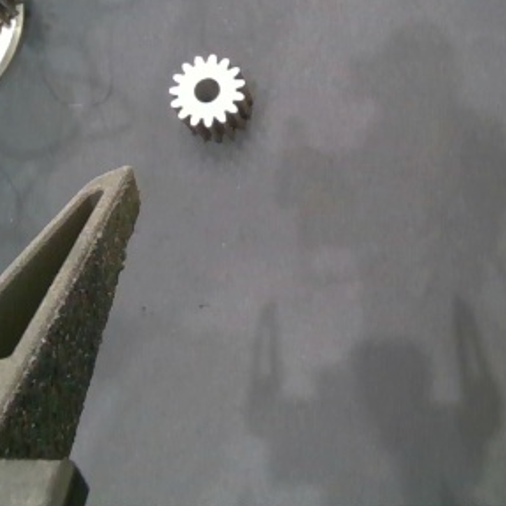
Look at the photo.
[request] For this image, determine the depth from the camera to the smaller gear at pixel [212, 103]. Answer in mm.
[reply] 311 mm.
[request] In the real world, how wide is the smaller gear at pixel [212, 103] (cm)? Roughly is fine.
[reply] 5 cm.
